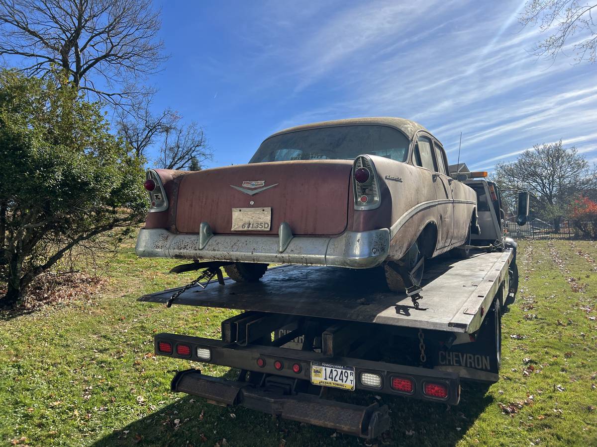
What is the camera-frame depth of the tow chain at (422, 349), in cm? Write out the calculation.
Edge pixels: (421, 329), (423, 363)
Real size parallel to the image plane ≈ 24.8 cm
Size in the image = √((423 − 421)² + (363 − 329)²) = 34 px
Focal length ≈ 400 px
Distance = focal length × real size ÷ size in the image = 400 × 24.8 ÷ 34 = 291.8 cm
